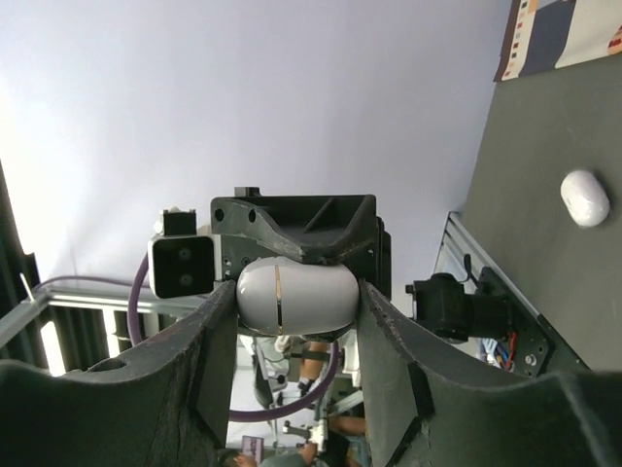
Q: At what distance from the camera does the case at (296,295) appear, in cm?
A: 12.9
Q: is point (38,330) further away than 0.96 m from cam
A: yes
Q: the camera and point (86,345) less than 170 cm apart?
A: no
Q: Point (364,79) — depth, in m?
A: 0.698
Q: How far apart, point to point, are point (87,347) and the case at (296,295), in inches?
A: 120.4
